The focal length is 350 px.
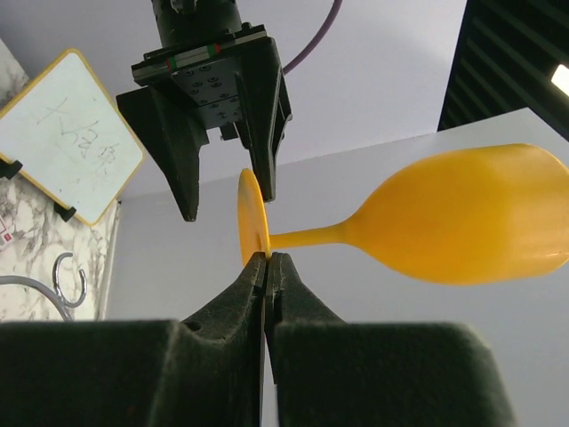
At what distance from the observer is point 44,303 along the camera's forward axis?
1.918 feet

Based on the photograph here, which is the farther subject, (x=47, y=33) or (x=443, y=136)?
(x=443, y=136)

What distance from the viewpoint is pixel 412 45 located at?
808 mm

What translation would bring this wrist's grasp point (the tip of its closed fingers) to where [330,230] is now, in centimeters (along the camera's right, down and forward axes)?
(2.9, -1.0, 3.1)

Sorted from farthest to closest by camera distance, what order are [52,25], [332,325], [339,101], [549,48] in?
[549,48] → [339,101] → [52,25] → [332,325]

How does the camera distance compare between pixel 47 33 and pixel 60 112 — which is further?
pixel 47 33

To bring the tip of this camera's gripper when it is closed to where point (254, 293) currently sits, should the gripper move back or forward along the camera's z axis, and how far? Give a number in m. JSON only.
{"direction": "back", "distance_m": 0.052}

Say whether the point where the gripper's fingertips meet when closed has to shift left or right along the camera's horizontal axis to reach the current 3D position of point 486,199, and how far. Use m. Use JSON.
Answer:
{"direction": "right", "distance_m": 0.100}

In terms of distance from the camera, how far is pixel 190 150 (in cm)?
22.3

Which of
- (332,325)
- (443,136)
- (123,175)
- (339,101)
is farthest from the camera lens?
(443,136)

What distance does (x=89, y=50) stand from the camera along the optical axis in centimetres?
68.6

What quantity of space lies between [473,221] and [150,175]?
0.923m

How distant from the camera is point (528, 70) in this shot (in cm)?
222.4

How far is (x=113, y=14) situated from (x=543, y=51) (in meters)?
2.456

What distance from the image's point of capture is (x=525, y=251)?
6.35 inches

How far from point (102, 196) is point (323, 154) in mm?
583

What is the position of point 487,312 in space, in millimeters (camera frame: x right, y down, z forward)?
(395, 191, 680)

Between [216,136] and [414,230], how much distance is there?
0.794 meters

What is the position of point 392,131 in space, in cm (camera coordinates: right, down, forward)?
(30.2, -23.8, 99.2)

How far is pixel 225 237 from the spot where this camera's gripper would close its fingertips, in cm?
74.2

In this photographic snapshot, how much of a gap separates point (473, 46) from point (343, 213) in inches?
100.92

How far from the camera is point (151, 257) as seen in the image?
0.861m

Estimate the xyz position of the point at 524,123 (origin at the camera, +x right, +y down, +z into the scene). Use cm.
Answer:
(68.0, -26.3, 98.8)

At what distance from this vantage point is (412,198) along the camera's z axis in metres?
0.172

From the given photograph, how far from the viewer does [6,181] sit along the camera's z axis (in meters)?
0.554

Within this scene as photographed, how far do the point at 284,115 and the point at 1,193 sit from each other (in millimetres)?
529

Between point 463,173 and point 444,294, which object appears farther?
point 444,294
